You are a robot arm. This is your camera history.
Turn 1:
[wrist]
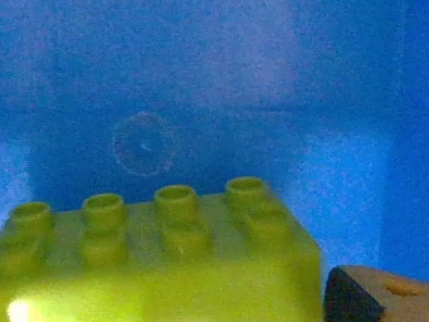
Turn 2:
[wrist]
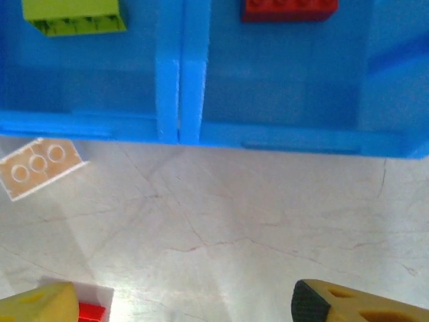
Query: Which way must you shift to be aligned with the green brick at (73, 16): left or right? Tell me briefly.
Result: The green brick at (73, 16)? left.
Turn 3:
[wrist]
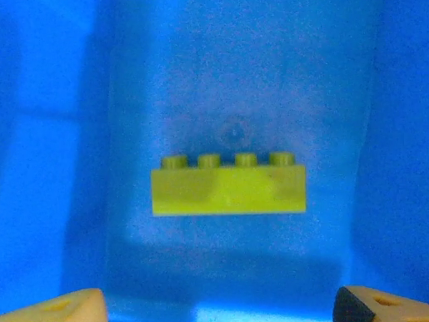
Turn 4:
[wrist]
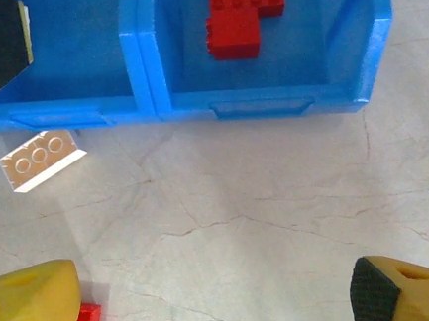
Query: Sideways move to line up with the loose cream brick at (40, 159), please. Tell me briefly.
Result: For the loose cream brick at (40, 159): 14.2 cm left.
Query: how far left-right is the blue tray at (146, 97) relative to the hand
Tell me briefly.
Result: Close to 4.7 cm left.
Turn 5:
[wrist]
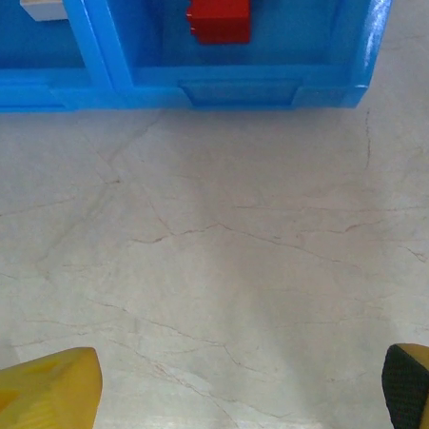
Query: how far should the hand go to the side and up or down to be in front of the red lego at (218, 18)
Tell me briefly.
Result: 1.5 cm left and 8.7 cm up, then it's aligned.
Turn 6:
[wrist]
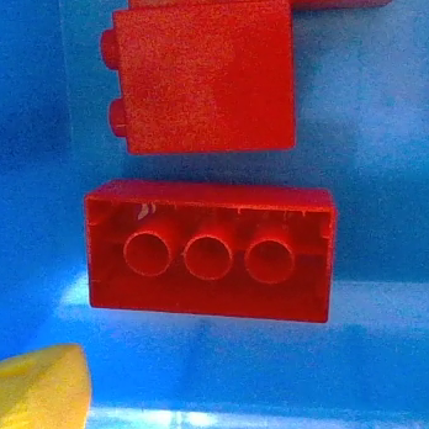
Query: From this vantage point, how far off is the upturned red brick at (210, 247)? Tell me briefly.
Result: Approximately 13.0 cm.
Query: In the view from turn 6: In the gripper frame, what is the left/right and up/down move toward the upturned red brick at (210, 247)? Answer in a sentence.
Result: That's 1.4 cm left and 0.1 cm up.
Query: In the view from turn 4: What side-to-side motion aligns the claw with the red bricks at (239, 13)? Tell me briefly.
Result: Around 2.2 cm right.
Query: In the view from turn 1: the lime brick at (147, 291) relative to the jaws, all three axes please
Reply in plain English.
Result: 0.1 cm left, 0.6 cm up and 0.5 cm back, relative to the hand.
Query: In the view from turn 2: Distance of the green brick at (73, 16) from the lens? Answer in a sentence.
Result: The camera is 20.0 cm from the green brick at (73, 16).
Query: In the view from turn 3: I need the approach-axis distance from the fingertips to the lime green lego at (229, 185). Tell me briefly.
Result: 5.7 cm ahead.
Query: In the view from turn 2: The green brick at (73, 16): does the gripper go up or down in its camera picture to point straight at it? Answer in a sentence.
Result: Shift up.
